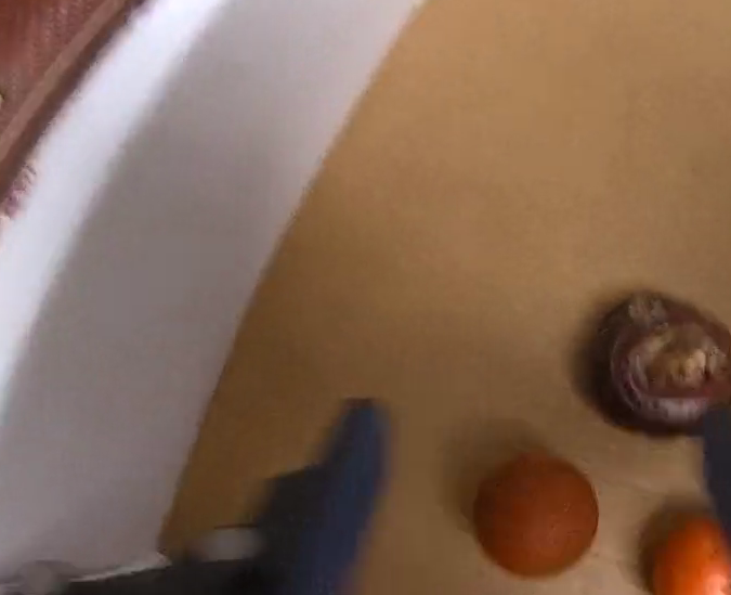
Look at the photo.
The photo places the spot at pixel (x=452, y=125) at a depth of 212 millimeters.
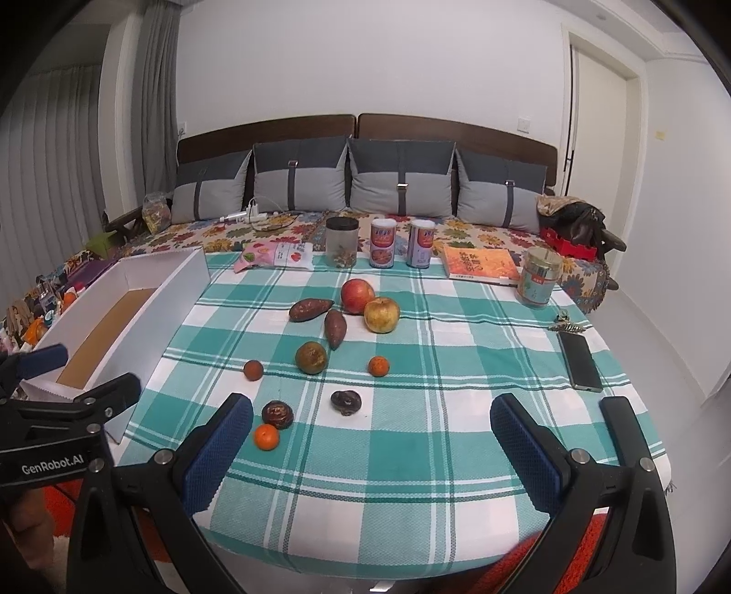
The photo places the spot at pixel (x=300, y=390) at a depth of 393 millimeters.
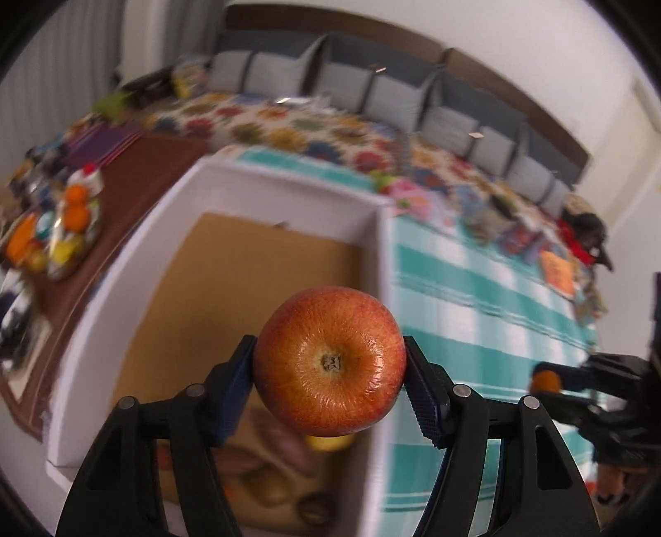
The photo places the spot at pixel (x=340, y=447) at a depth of 214 millimeters.
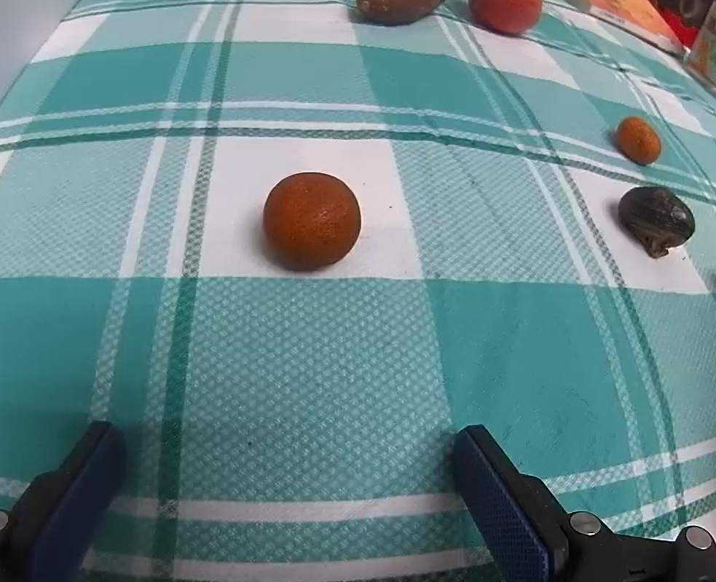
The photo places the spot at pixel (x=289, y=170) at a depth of 176 millimeters.
